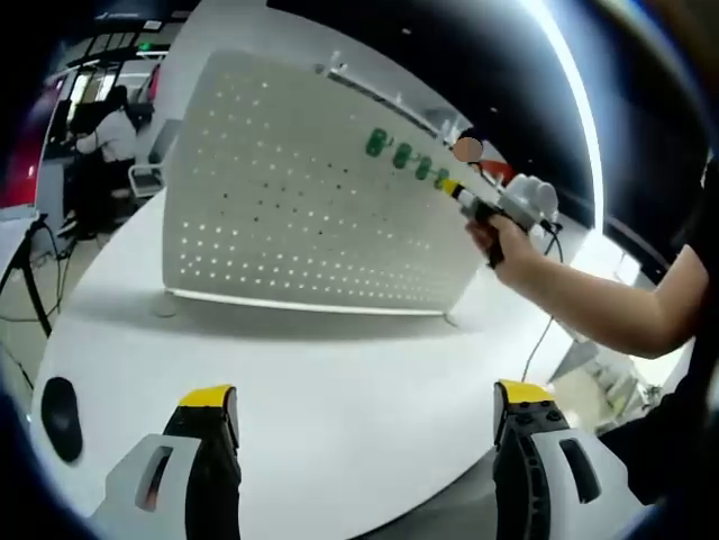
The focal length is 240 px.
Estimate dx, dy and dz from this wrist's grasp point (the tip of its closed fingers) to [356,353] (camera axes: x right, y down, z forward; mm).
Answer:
(-9, 84, 269)

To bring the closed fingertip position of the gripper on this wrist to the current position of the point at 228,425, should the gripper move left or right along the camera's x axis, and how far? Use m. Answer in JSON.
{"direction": "left", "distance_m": 0.051}

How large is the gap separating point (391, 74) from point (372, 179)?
3.029m

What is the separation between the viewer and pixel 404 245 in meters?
0.456

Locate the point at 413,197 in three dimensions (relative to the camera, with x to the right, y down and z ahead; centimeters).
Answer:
(8.9, -13.7, 40.0)

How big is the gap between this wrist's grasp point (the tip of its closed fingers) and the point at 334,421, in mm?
197

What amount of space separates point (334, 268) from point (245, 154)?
24.0 centimetres

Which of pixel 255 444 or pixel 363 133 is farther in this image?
pixel 363 133

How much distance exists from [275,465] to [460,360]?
448mm

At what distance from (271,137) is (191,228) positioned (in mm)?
167

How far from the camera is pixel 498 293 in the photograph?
1255 millimetres

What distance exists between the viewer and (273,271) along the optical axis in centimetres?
36.8

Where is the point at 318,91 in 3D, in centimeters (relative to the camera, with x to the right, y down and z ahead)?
(-5.8, -23.7, 23.9)

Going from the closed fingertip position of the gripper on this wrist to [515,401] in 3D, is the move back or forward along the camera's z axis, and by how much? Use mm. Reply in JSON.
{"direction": "back", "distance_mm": 48}

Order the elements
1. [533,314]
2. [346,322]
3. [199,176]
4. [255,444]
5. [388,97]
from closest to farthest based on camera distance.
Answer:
[255,444]
[199,176]
[346,322]
[533,314]
[388,97]

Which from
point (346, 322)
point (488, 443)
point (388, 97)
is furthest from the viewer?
point (388, 97)

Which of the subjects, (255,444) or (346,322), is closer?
(255,444)

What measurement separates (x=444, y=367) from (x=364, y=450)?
0.275 m

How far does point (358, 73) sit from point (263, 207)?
9.462 ft

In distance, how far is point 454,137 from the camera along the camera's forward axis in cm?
250.4

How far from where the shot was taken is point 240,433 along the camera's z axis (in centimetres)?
19.3

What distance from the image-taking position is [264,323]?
36.0cm

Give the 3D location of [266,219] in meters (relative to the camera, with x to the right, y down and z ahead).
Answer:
(-0.138, -0.079, 0.316)

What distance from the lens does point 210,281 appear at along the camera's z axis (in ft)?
1.066

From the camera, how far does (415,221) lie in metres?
0.432

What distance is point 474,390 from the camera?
0.417m
